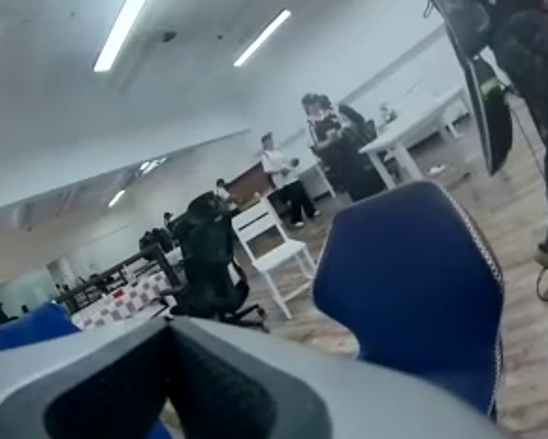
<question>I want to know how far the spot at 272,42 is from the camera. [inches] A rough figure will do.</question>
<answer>In camera coordinates, the spot at 272,42 has a depth of 203 inches.</answer>
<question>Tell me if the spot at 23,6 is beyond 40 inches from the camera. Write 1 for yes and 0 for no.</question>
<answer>1</answer>
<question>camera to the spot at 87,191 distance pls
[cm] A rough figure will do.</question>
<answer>The estimated depth of the spot at 87,191 from the camera is 496 centimetres.</answer>
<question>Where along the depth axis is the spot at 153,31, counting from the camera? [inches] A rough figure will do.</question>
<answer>The depth of the spot at 153,31 is 121 inches.</answer>
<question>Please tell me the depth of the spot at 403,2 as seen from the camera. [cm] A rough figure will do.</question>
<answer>The estimated depth of the spot at 403,2 from the camera is 412 centimetres.</answer>
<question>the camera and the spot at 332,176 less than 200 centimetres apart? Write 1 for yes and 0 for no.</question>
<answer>0</answer>
